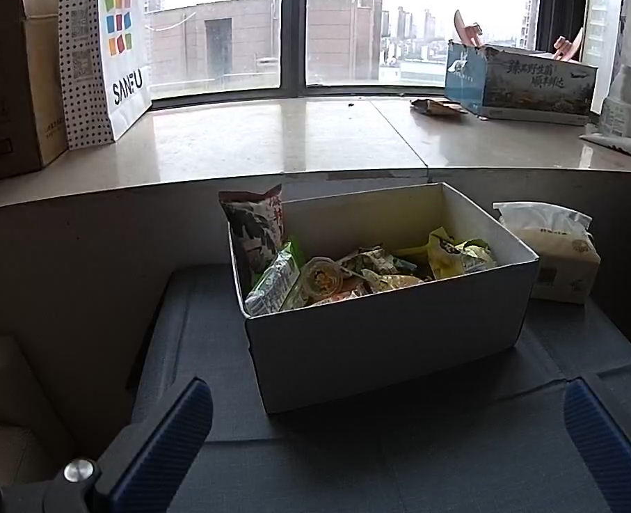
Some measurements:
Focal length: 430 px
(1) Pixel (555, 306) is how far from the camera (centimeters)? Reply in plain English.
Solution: Maybe 49.9 centimeters.
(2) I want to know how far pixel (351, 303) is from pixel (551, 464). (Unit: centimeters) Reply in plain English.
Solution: Estimated: 23.7 centimeters.
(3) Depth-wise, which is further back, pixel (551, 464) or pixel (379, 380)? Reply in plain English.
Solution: Pixel (379, 380), I'd say.
